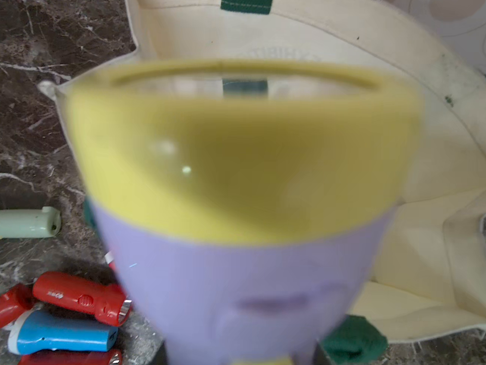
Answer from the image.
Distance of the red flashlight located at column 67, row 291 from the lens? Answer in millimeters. 321 mm, roughly.
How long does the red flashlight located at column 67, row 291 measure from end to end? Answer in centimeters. I make the red flashlight located at column 67, row 291 about 12.6 cm.
